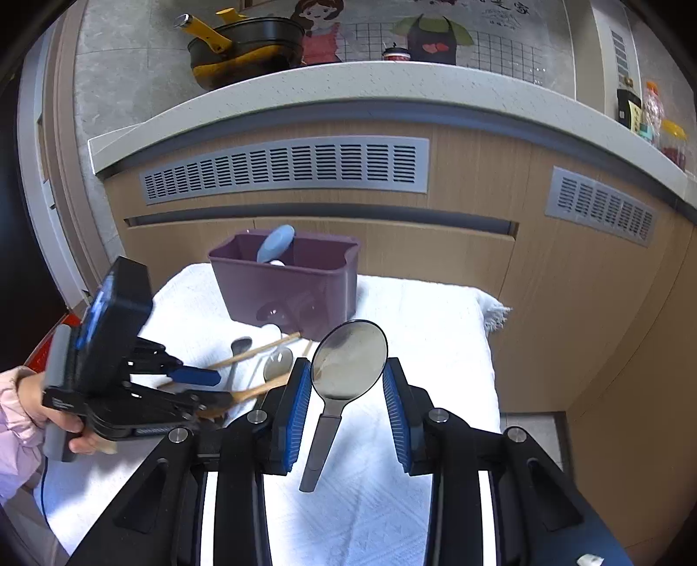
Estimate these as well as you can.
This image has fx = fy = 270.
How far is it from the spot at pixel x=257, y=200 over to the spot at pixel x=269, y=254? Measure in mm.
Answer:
approx. 141 mm
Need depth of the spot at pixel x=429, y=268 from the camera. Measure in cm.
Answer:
approx. 41.8 cm
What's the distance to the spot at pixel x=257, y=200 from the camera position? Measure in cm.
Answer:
approx. 41.3 cm
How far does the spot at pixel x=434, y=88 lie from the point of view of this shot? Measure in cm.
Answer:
approx. 24.0 cm
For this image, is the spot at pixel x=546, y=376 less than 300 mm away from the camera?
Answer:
no
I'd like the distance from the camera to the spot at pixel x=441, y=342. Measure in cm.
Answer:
approx. 32.1 cm
